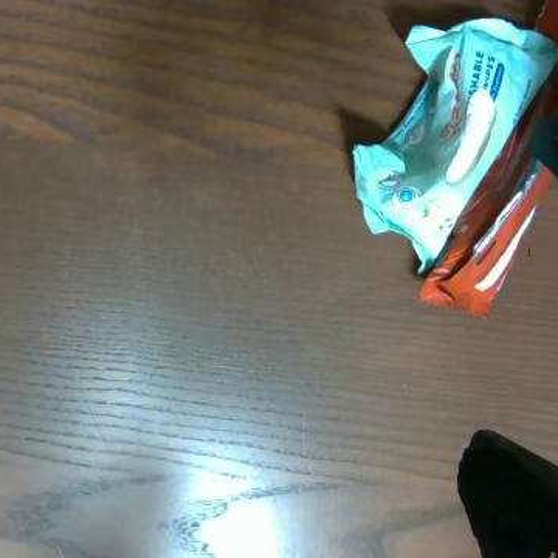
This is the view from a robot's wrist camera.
In the pointing direction, the distance still to close between the jaws and the packet at [487, 61] is 7.0 inches.
The end effector points straight at the packet at [487, 61] after shifting 4.8 inches to the right and 2.4 inches up.
